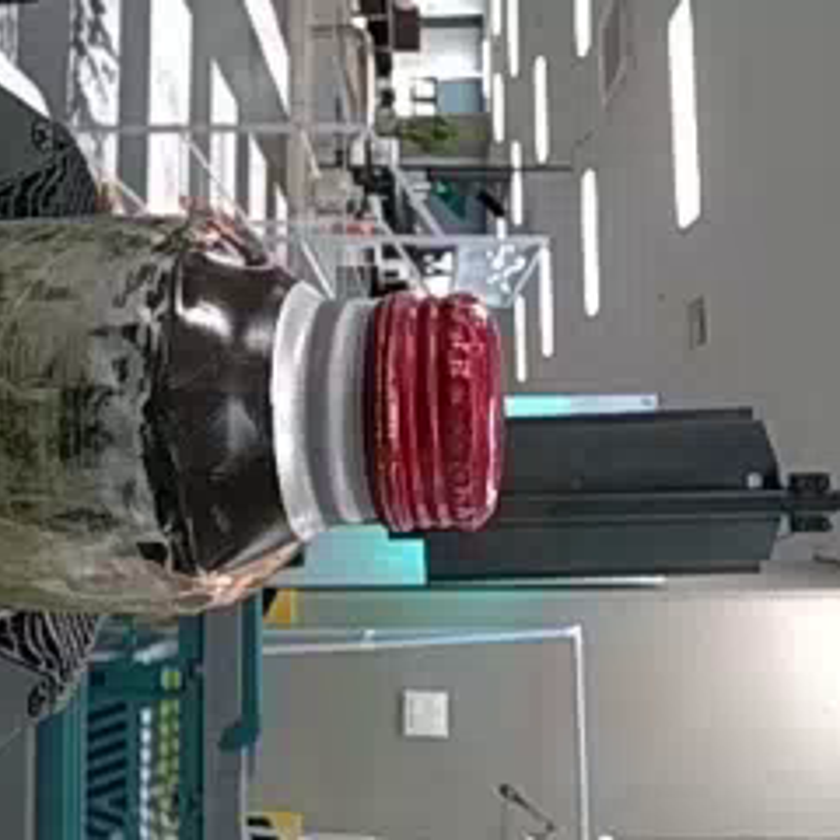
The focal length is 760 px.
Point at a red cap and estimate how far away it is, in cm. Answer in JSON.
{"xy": [435, 432], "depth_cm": 12.5}
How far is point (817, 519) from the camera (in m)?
1.448
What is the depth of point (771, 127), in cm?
348.3
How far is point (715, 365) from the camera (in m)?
3.864
